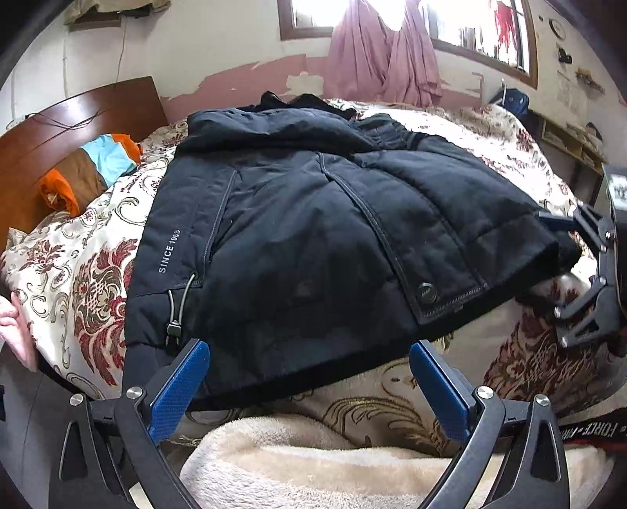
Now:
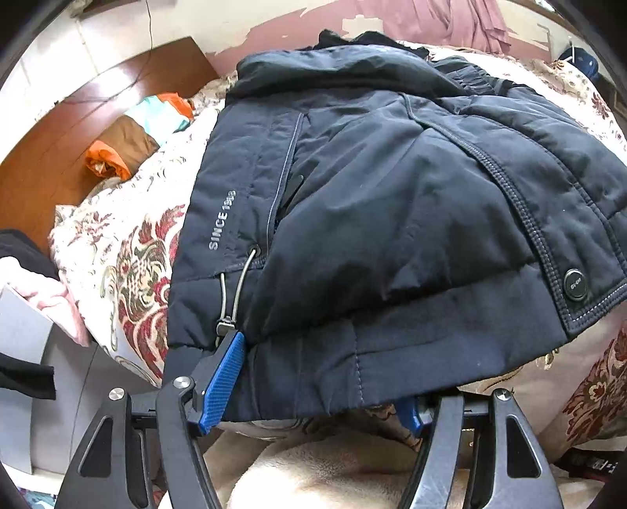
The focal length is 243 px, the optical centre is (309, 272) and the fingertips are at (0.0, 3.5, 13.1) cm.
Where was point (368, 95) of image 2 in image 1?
[292, 156]
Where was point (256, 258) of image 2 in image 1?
[195, 280]
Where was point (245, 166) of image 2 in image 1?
[188, 211]
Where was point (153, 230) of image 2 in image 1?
[110, 258]
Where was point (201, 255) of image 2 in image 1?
[153, 277]
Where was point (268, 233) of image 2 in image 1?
[204, 262]
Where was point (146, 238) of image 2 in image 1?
[103, 264]
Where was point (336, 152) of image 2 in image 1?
[258, 203]
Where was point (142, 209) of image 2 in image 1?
[101, 239]
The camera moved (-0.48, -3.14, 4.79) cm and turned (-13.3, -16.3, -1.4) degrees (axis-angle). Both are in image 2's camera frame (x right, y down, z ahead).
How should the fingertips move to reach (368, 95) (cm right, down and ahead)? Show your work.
In image 1: (292, 156)
Lens distortion: too large to triangulate
Depth by eye ≈ 21.8 cm
Right of the camera ≈ 6.9 cm
Down from the camera ≈ -20.5 cm
Offset = (right, down, depth) - fingertips = (6.9, -20.5, 21.8) - (0.0, 3.5, 13.1) = (6.9, -24.0, 8.7) cm
If I closed now, would that point be between the fingertips? no
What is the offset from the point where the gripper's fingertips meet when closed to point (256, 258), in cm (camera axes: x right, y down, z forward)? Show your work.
In image 1: (195, 280)
Lens distortion: small
Corrected for the turn = (195, 280) rotated by (13.3, 16.3, 1.4) degrees = (271, 223)
Shift in y = 223 - 258 = -35 px
Pixels from centre = 223 - 272 = -49 px
Depth = (focal length * move down - pixels from centre * move ahead) / shift = (243 * (-3.14) - (-49) * 4.79) / (-35) = (-763.02 - (-234.71)) / (-35) = -528.31 / (-35) = 15.1 cm
Right of the camera = (x - centre x) * depth / focal length = (256 - 309) * 15.1 / 243 = -3.3 cm
Down from the camera = (y - centre y) * depth / focal length = (258 - 272) * 15.1 / 243 = -0.9 cm
Offset = (right, down, depth) - fingertips = (-3.3, -0.9, 15.1) - (0.0, 3.5, 13.1) = (-3.3, -4.4, 2.0) cm
If I closed now, would that point be between the fingertips? no
